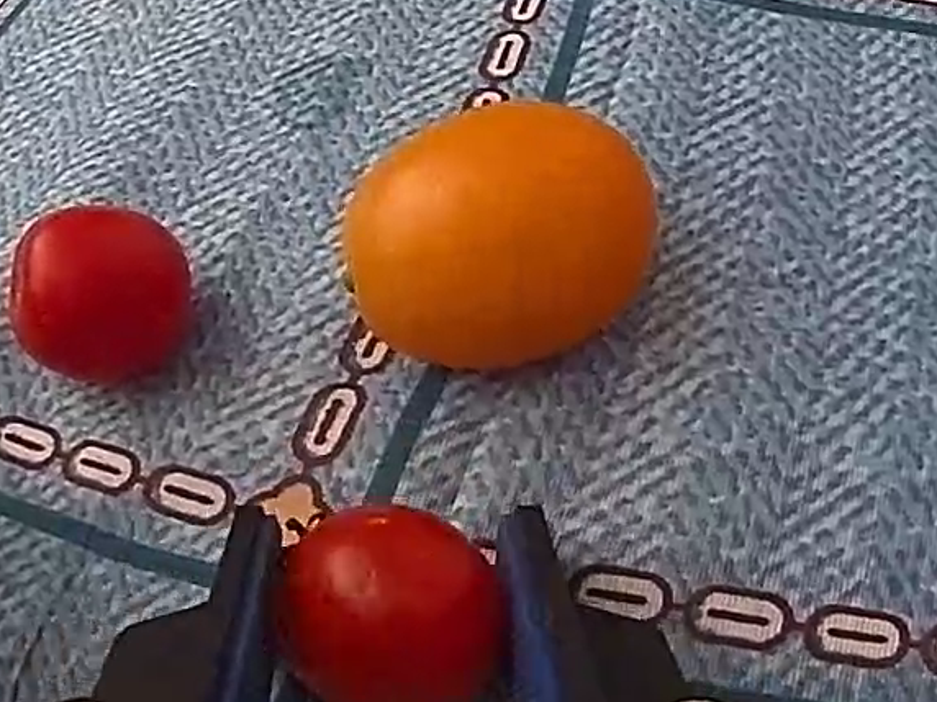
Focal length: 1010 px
In terms of width, is the orange fruit at (505, 231) larger than 2cm? -> yes
To drag the orange fruit at (505, 231) across to the red tomato at (387, 607), does it go up or down in the image? -> down
